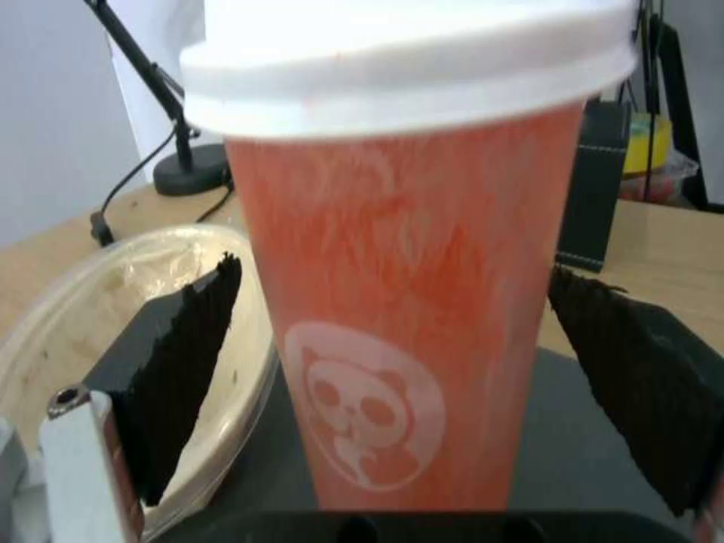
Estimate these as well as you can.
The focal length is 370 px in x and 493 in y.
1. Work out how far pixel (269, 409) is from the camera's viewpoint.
About 9.5 in.
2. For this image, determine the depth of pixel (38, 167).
About 31.1 in.
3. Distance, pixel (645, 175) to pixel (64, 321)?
About 28.7 in.
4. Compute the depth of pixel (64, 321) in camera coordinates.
About 8.4 in.
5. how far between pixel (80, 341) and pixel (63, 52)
About 33.6 in.
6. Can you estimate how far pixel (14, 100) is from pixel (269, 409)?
About 34.9 in.
